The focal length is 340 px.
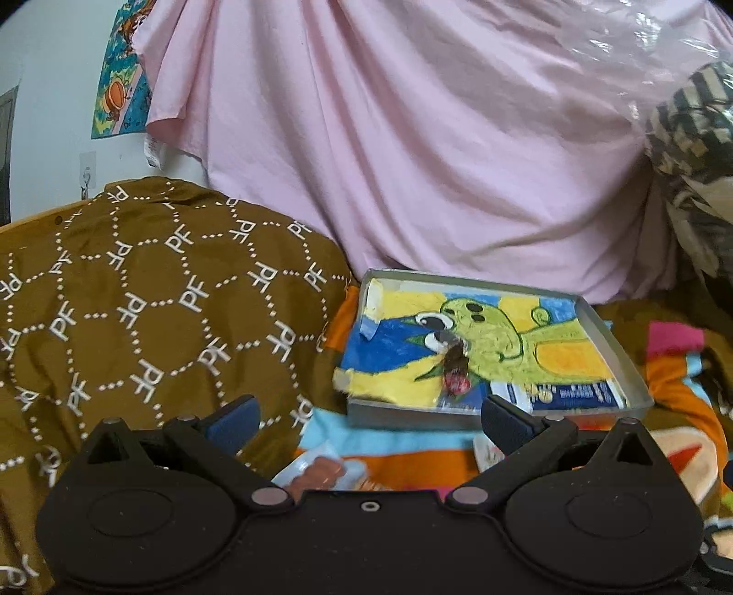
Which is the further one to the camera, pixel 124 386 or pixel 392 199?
pixel 392 199

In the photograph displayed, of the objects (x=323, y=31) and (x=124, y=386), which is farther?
(x=323, y=31)

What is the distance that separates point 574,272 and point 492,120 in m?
0.27

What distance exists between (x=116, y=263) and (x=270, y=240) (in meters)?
0.18

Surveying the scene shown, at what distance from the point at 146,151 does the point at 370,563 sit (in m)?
0.62

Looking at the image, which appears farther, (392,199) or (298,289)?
(392,199)

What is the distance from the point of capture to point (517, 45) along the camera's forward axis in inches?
15.28

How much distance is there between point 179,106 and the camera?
40.4cm

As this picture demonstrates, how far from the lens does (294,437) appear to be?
0.31 m

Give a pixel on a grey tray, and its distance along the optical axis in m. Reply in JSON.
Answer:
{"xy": [412, 418], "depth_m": 0.295}

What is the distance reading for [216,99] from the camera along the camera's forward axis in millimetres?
396

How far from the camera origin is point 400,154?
458mm

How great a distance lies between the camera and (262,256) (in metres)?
0.35

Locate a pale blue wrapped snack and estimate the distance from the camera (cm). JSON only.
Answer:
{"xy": [321, 472], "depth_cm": 27.6}

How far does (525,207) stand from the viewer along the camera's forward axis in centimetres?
45.2

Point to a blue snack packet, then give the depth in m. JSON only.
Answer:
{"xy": [573, 395], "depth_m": 0.331}

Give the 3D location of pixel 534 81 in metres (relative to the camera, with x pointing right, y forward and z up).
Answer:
(0.251, 0.393, 0.362)

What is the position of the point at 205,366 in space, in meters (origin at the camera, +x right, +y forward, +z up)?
(-0.147, 0.278, -0.044)

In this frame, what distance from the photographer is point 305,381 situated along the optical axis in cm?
33.4

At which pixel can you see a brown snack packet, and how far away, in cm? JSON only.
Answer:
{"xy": [455, 366], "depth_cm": 37.1}

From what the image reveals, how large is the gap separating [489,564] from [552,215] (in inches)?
20.48
